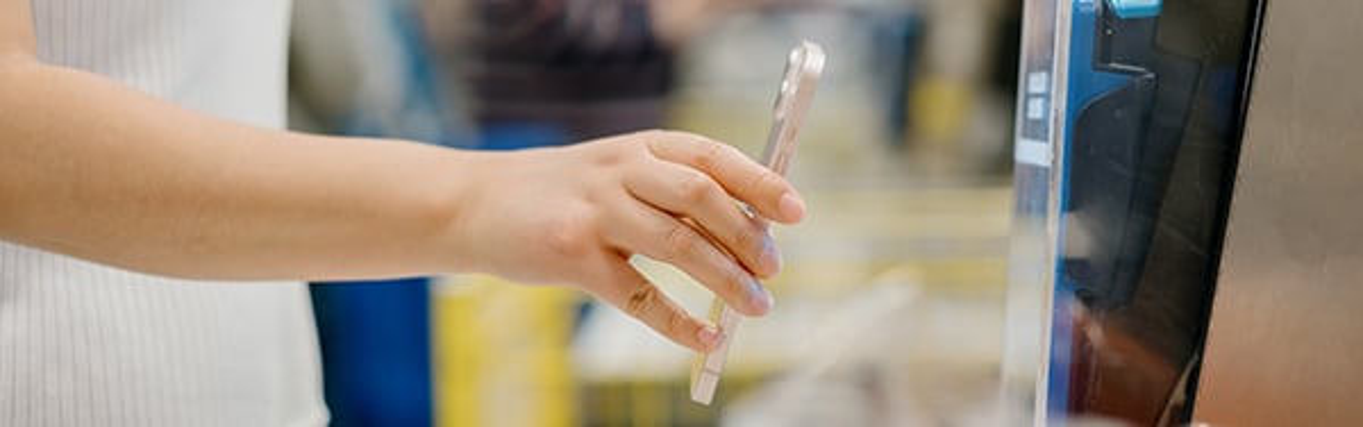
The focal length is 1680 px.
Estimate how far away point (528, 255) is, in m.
0.656
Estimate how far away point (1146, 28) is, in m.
0.655
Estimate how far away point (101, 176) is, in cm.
65.0
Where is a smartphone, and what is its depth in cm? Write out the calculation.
Pixel: (773, 160)
Opposite edges: (700, 400), (809, 42)
Apparent size = √((809 − 700)² + (400 − 42)²) = 374 px
True size ≈ 14.5 cm
Distance from the camera = focal length × true size ÷ apparent size = 1680 × 14.5 ÷ 374 = 65.1 cm
